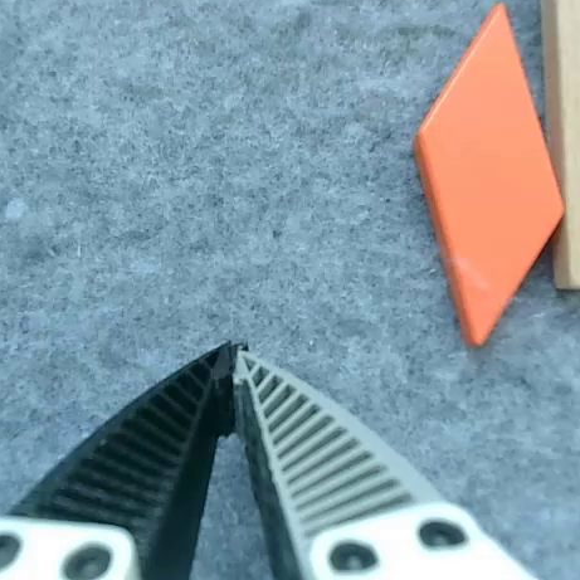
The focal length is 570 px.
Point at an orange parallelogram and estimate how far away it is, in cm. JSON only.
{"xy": [490, 174], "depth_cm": 12.0}
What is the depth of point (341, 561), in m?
0.073
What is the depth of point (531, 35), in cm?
13.0
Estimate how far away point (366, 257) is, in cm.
12.9
